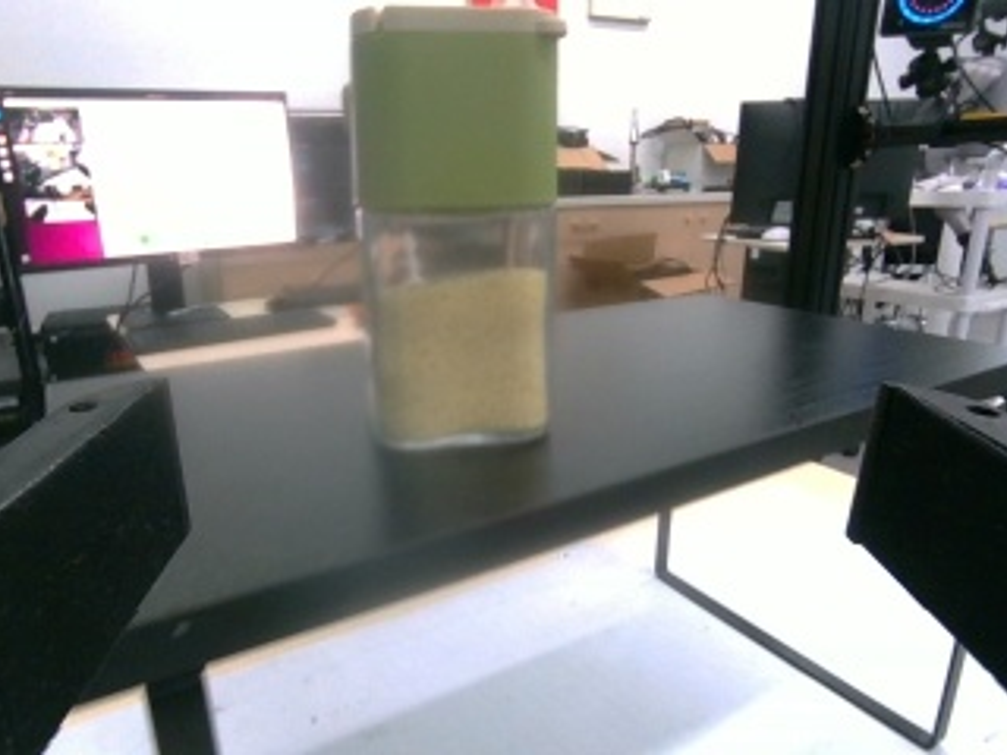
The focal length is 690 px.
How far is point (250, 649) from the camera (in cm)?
14.5
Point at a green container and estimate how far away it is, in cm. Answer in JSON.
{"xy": [454, 67], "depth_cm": 18.1}
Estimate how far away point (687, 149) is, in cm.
349.8
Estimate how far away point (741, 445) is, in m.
0.213
